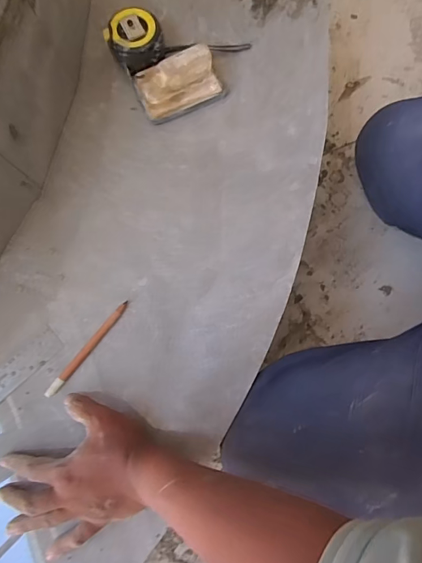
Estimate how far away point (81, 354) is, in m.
0.446
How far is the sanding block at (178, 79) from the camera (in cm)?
49.3
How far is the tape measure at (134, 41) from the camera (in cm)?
50.9
